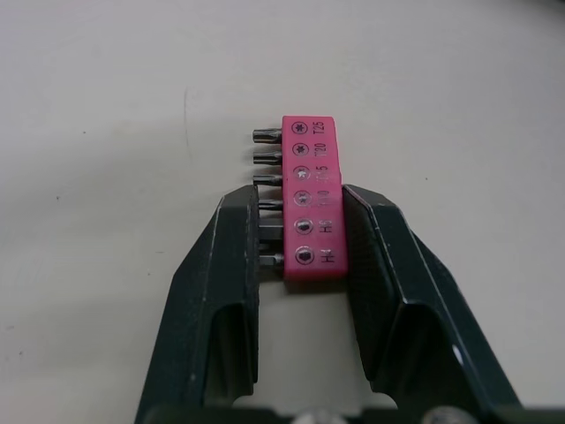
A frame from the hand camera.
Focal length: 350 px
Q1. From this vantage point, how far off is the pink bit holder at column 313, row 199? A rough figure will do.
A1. 9 cm

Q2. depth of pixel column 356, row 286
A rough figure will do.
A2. 8 cm

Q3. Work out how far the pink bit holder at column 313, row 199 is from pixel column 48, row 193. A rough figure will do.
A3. 8 cm

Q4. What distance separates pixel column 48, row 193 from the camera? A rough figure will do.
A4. 10 cm

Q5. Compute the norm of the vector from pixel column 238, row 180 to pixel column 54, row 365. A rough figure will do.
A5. 6 cm

